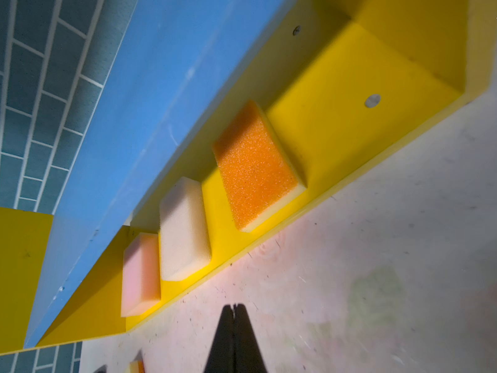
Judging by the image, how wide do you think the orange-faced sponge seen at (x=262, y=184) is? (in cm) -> ~6.8 centimeters
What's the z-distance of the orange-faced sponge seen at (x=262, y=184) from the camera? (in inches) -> ~7.3 inches
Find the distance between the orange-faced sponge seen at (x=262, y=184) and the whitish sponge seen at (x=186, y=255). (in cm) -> ~11.2 centimeters
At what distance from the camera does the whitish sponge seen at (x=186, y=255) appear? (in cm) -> ~22.8 centimeters
